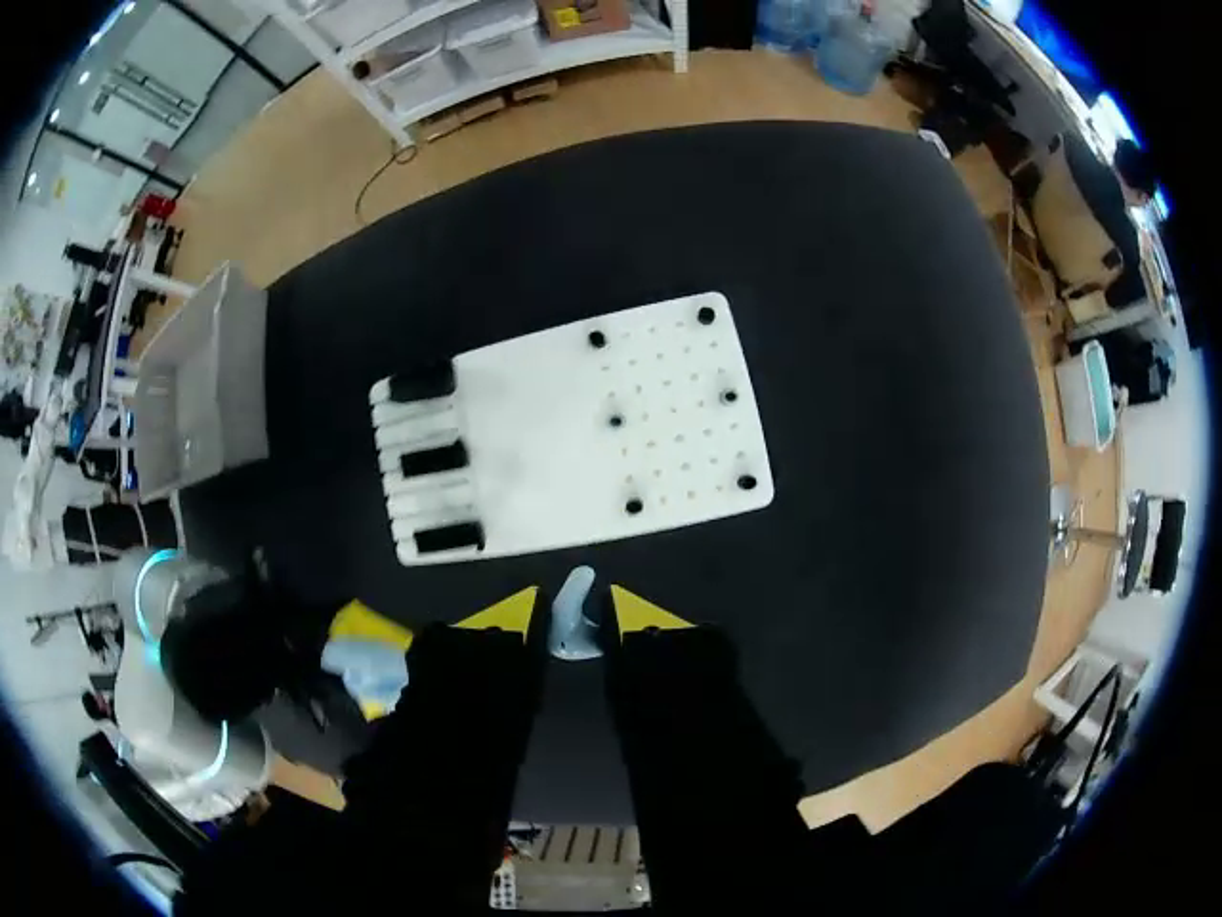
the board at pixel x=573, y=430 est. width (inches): 6
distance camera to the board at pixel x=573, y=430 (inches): 11
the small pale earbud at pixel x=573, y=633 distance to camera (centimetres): 10
